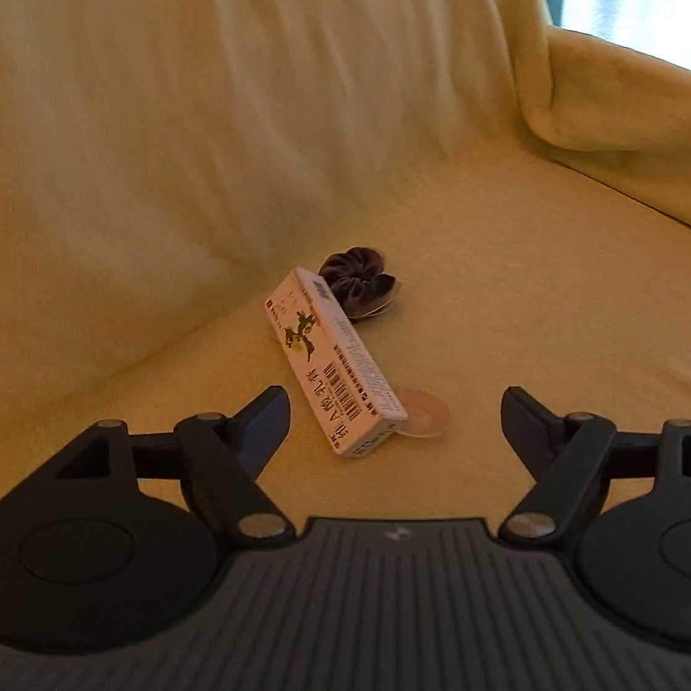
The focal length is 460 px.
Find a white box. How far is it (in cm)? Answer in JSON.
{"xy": [356, 409], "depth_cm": 25.2}
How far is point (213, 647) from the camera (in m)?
0.037
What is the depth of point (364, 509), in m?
0.237
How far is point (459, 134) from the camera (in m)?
0.493
